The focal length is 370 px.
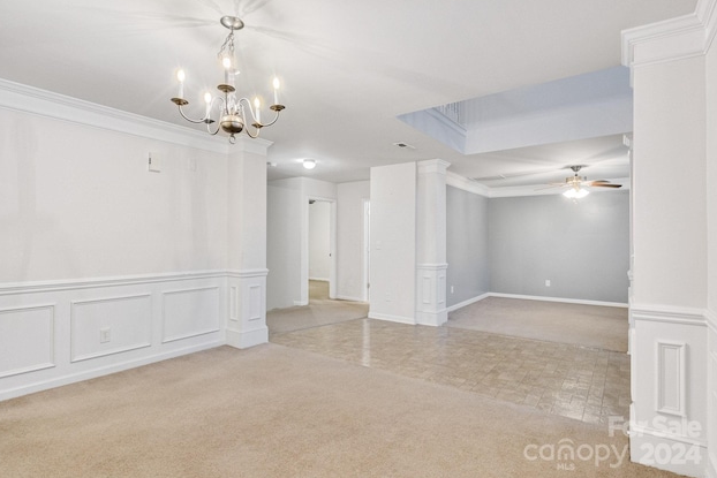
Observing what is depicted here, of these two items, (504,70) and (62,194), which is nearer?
(504,70)

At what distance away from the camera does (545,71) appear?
8.70ft

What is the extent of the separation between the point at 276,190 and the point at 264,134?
322 centimetres

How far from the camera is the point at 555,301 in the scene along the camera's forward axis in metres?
7.68

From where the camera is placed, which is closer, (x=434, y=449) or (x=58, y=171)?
(x=434, y=449)

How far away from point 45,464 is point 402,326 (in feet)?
13.6

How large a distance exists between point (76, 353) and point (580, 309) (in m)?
7.47

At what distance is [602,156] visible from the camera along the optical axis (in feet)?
16.7

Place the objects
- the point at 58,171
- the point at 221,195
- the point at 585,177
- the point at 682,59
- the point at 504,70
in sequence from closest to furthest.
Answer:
the point at 682,59
the point at 504,70
the point at 58,171
the point at 221,195
the point at 585,177

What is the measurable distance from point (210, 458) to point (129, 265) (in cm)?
227

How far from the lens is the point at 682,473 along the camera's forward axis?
6.55ft

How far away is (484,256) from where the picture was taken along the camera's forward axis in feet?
27.0

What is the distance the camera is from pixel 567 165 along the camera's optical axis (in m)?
5.68

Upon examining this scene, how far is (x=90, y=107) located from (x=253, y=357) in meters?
2.80

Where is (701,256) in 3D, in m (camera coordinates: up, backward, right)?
(-0.09, -1.96, 1.80)

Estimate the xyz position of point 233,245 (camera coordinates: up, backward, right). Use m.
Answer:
(-0.08, -4.40, -1.48)

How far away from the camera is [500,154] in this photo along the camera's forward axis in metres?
5.07

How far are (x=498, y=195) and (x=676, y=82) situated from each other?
649 cm

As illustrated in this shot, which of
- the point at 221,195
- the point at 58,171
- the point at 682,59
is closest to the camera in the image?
the point at 682,59

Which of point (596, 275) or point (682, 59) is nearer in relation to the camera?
point (682, 59)

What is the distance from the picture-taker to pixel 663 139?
205 centimetres

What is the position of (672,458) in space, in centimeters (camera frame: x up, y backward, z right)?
(-119, -202, 170)

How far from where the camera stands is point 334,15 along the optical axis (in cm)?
200
